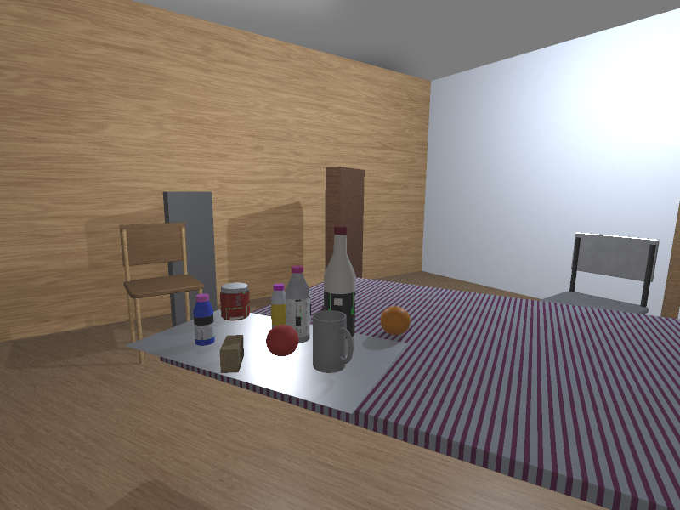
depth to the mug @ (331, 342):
78cm
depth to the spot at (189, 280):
260cm
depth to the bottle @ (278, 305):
101cm
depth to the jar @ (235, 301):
108cm
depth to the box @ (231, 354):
78cm
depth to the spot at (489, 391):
73cm
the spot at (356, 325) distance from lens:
107cm
